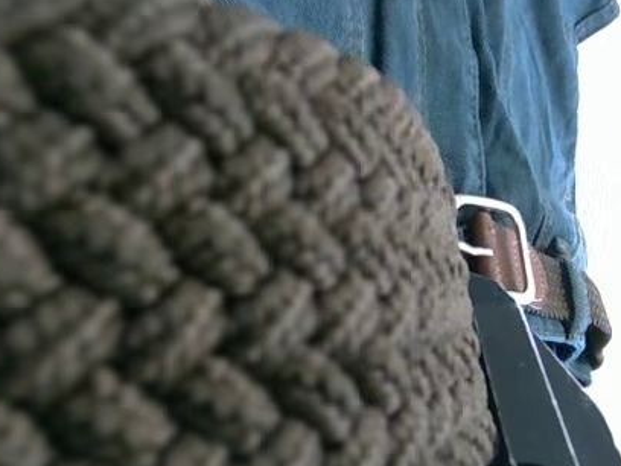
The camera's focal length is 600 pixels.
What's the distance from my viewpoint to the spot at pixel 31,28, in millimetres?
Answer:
43 mm.
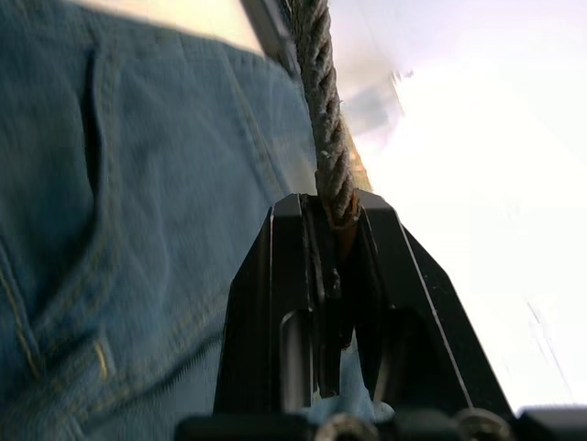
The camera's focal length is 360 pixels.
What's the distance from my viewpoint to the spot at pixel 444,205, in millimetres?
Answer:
626 mm.
